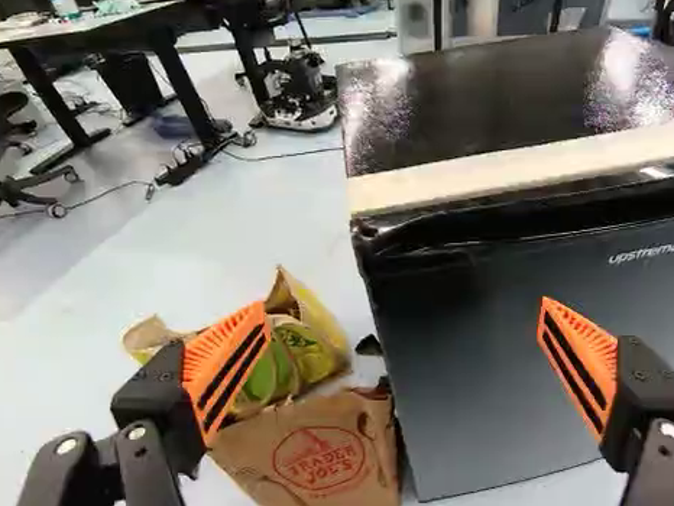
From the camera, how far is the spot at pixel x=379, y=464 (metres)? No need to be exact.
Approximately 0.70 metres.
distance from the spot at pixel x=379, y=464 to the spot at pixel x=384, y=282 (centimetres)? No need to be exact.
Approximately 60 centimetres.
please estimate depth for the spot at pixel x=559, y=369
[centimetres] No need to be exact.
Approximately 15 centimetres.
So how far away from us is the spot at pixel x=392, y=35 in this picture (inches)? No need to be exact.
Approximately 143 inches.
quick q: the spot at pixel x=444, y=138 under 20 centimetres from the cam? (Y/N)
N.
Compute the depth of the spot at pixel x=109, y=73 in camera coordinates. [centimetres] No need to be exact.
Approximately 279 centimetres.
